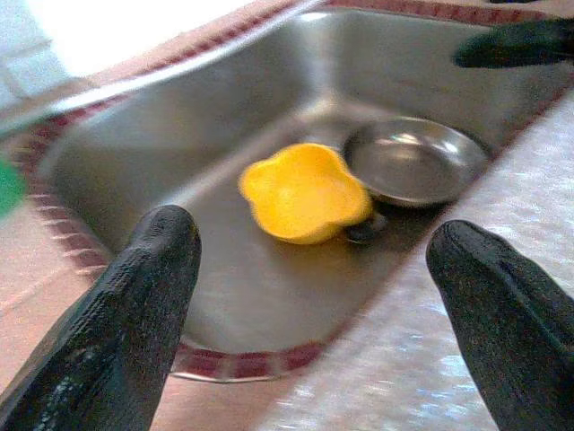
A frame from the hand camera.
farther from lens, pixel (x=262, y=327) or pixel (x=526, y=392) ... Pixel (x=262, y=327)
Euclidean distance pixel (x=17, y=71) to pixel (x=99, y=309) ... 39.4 cm
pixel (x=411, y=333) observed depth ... 12.2 cm
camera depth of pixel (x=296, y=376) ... 12.6 cm
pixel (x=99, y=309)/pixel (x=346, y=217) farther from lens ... Pixel (x=346, y=217)
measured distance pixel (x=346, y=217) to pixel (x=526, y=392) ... 28.2 cm
